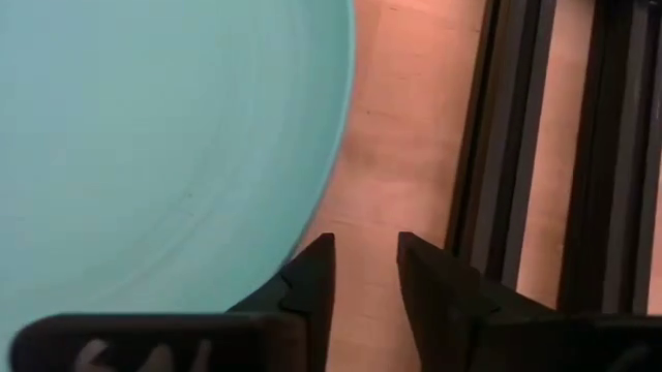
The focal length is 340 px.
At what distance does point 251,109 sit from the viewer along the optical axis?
0.405 ft

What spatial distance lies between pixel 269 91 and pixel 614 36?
0.158m

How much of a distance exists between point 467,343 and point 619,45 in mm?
163

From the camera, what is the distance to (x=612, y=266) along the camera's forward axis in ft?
0.424

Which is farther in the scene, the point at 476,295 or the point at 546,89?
the point at 546,89

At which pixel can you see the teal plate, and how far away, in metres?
(155, 134), 0.122 metres

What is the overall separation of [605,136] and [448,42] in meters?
0.079

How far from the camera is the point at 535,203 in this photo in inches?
5.64

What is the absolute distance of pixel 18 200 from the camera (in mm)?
113

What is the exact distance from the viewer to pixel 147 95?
0.124 m

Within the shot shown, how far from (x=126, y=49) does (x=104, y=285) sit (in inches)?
3.44

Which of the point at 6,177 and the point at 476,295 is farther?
the point at 6,177

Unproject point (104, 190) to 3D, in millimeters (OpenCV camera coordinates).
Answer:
(-80, 1, 117)

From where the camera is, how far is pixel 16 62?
121 mm

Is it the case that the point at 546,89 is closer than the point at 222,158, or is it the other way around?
the point at 222,158

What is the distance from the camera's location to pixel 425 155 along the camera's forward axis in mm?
144

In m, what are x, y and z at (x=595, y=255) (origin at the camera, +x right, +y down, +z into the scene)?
(0.105, 0.027, 0.132)

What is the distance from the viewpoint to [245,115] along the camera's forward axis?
123 millimetres
